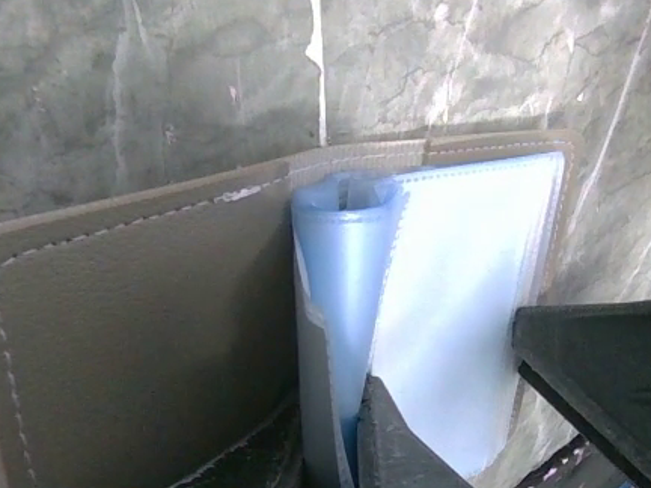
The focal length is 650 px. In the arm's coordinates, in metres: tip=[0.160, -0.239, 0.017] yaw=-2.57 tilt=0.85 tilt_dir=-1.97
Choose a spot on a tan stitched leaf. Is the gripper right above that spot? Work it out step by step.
Tan stitched leaf: pixel (125, 342)
Going straight down, the gripper lands at: (320, 371)
Offset right in the image ≈ -0.046 m
Offset up in the image ≈ 0.026 m
Image right, in the arm's axes = (cos(yaw), sin(yaw)) = (cos(-2.57), sin(-2.57)) = (-0.841, -0.541)
Image up, in the arm's axes = (-sin(yaw), cos(yaw)) = (0.541, -0.841)
Move = offset right · image right + offset up · image up = -0.046 · (-0.841, -0.541) + 0.026 · (0.541, -0.841) = (0.053, 0.003) m
Target = tip + move = (0.160, -0.239) + (0.053, 0.003) = (0.213, -0.236) m
Length of the move = √(0.053² + 0.003²) = 0.053 m
Lined up (within 0.02 m)? 0.053 ≥ 0.02, so no
